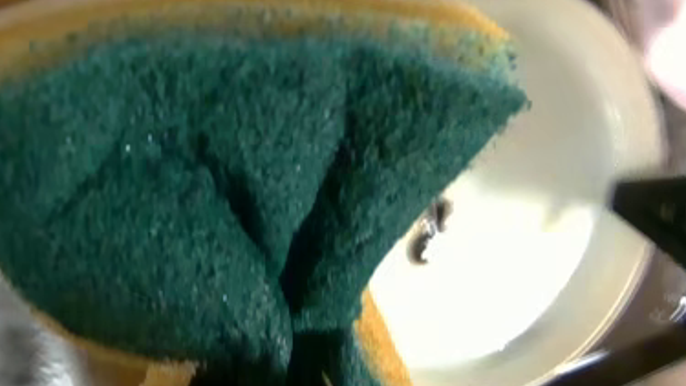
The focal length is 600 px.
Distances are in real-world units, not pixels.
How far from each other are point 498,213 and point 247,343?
23.1 cm

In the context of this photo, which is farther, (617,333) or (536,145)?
(617,333)

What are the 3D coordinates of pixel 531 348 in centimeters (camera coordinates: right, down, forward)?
(9.4, 7.8, 32.0)

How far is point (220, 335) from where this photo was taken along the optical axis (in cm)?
7.9

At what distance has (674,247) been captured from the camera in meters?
0.292

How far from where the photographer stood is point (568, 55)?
0.959ft

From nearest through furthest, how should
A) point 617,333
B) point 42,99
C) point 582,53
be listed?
point 42,99 < point 582,53 < point 617,333

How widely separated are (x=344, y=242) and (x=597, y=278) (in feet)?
0.919

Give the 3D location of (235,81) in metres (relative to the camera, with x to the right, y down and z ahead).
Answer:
(-0.014, -0.014, 0.073)

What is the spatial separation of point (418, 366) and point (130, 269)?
0.770 feet

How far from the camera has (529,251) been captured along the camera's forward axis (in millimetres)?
307

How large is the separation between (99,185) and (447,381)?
25.7cm

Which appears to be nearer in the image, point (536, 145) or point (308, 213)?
point (308, 213)

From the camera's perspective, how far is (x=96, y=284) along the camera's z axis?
76 millimetres

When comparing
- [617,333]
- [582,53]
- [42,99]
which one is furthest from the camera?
[617,333]

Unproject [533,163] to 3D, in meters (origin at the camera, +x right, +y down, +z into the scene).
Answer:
(0.089, -0.015, 0.297)

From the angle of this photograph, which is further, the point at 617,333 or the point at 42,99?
the point at 617,333

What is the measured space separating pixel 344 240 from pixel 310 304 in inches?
0.41

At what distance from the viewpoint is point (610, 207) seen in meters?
0.322

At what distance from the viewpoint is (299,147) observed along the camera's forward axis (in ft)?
0.256

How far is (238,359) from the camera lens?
0.260 feet

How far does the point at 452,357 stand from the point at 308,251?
23.3 centimetres

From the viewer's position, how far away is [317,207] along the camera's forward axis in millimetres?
84
